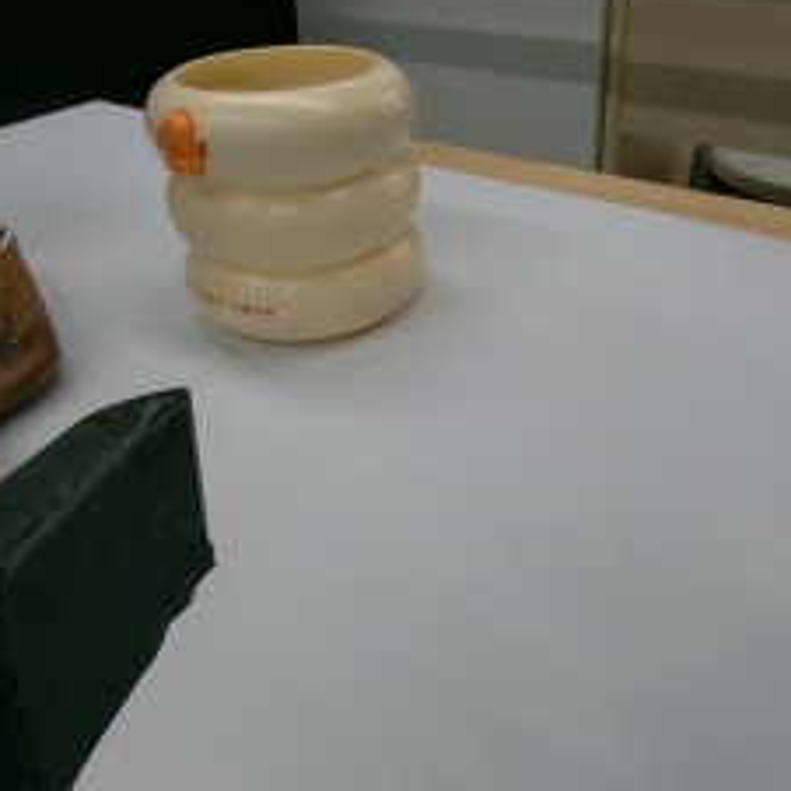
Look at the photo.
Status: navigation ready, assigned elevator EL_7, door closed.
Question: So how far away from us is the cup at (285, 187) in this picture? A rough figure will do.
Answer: about 27 cm

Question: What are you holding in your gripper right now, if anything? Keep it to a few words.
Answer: Nothing that I can see.

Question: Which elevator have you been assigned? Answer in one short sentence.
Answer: I've been assigned elevator EL_7.

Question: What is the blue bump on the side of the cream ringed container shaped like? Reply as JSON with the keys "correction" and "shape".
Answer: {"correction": "The bump is orange, not blue.", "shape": "like a small beak"}

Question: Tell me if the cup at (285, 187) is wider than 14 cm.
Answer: no

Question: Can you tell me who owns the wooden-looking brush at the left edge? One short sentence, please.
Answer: I can't tell who owns it from what I see.

